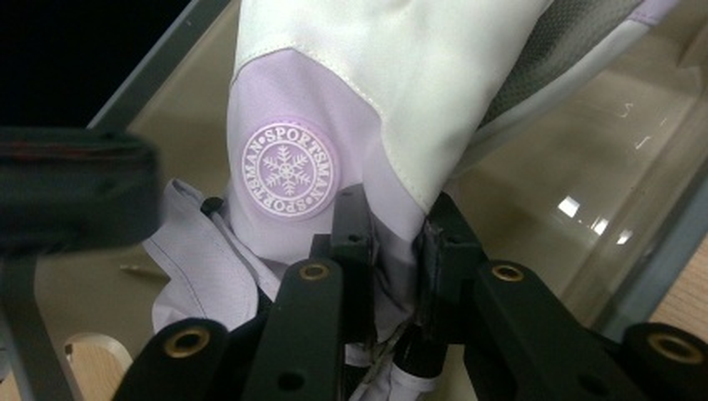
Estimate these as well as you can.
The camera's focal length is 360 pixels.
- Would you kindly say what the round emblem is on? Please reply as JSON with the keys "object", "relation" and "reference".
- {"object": "round emblem", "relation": "on", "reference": "white and pale purple fabric item"}
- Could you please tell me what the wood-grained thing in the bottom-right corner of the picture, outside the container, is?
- A wooden surface, like a tabletop
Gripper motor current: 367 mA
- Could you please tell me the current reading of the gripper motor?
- 367 mA
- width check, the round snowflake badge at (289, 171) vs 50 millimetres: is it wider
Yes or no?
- no
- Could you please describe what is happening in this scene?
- A black gripper is holding a white and pale purple fabric item with a round snowflake emblem that reads SPORTSMAN. Behind it is a shallow, see-through container with grey edges, resting on a wooden surface.
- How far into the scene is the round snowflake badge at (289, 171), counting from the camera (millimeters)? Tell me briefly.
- From the lens, the round snowflake badge at (289, 171) is about 88 millimetres away.
